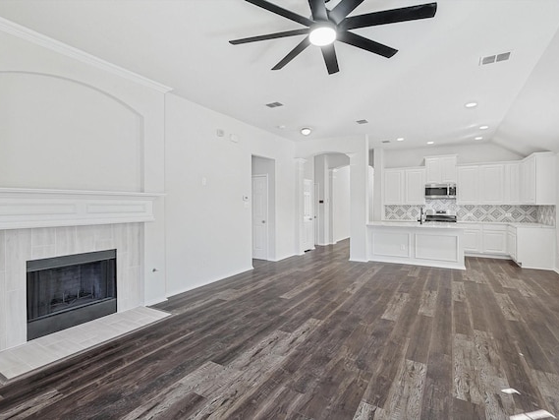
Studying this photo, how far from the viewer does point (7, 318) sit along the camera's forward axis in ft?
9.18

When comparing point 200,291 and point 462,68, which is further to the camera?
point 200,291

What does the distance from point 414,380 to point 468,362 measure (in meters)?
0.66

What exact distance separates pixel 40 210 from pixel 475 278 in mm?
6763

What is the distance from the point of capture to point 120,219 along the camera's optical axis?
3634 mm

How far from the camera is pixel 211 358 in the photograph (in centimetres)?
267

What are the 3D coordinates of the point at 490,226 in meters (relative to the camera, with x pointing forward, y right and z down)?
(7.52, 5.40, 0.43)

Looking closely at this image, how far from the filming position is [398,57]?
138 inches

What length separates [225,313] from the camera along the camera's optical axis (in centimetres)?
373

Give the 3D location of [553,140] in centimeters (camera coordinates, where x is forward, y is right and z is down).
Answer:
(551, 512, -130)

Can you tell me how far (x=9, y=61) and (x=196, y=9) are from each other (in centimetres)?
193

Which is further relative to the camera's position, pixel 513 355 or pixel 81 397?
pixel 513 355

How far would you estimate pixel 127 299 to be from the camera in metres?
3.85

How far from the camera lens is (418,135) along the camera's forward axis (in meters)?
7.03

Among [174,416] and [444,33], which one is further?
[444,33]

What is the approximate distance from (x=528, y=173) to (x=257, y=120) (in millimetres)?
6236

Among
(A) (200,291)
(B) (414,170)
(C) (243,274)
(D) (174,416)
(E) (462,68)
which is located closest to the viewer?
(D) (174,416)

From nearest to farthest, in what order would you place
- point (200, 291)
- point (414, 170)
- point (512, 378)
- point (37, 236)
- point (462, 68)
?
point (512, 378) → point (37, 236) → point (462, 68) → point (200, 291) → point (414, 170)

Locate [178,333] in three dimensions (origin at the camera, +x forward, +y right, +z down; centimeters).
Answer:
(316, -111, 136)

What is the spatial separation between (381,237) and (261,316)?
14.5 feet

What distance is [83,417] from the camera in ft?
6.29

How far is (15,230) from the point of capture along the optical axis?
9.40ft

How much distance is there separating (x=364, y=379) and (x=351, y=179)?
17.2 ft
